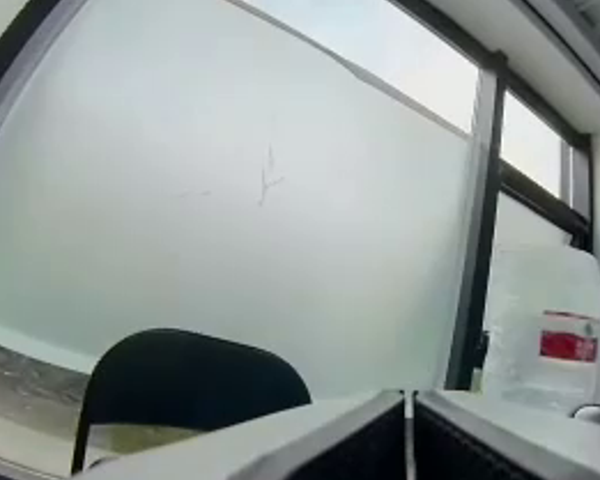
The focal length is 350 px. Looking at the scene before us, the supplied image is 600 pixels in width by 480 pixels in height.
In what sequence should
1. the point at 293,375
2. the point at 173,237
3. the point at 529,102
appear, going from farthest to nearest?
the point at 529,102, the point at 173,237, the point at 293,375

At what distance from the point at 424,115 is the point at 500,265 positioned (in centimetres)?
81.3

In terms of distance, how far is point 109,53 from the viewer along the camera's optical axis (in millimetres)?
939

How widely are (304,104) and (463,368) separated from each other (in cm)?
106.0

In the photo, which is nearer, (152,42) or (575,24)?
(152,42)

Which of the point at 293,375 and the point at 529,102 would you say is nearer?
the point at 293,375

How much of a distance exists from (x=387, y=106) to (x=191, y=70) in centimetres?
69.0

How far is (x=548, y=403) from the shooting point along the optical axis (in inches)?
20.55

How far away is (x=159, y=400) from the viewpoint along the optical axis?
24.62 inches

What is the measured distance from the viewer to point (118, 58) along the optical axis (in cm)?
94.6

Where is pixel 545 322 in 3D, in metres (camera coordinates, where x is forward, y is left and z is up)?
(0.557, -0.467, -0.173)

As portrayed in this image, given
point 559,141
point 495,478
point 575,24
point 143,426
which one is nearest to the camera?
point 495,478

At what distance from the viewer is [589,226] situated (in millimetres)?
1470

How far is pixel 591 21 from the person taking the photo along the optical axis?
3.918ft

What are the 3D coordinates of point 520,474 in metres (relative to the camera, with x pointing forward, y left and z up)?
(0.060, -0.046, -0.055)

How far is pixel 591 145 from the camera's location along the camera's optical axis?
1.570 metres

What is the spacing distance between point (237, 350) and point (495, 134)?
1.297 metres

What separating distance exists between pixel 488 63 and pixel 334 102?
904mm

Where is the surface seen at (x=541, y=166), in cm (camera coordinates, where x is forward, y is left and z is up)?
(158.6, -131.8, 41.0)

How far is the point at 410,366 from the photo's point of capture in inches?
44.46

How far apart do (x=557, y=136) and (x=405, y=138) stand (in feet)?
4.084

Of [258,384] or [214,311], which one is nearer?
[258,384]

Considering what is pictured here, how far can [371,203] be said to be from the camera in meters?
1.154
